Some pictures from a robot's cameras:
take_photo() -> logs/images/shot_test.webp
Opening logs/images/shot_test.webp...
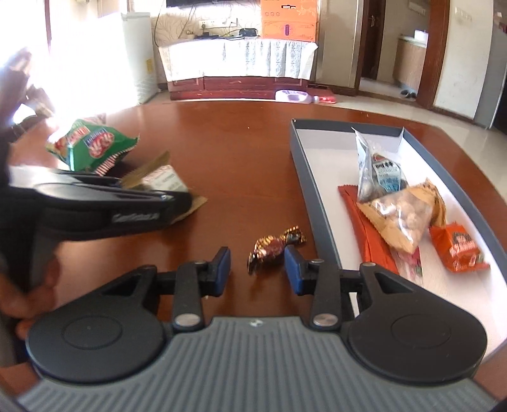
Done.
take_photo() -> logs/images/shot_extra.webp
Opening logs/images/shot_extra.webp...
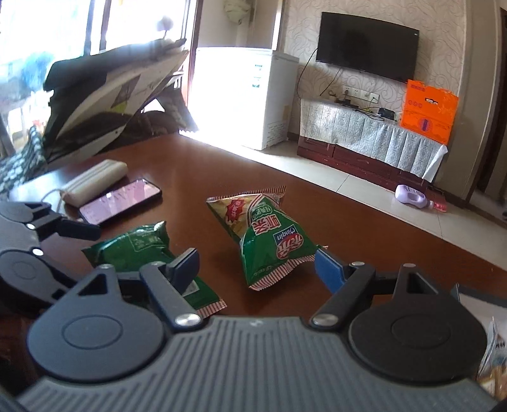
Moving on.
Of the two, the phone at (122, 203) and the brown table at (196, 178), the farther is the brown table.
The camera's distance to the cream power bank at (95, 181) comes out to 368 mm.
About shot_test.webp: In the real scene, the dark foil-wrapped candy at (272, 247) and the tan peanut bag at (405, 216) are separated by 103 mm, point to point.
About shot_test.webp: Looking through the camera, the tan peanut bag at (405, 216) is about 151 mm away.
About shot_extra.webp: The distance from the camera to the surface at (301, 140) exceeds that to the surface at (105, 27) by 921 mm.
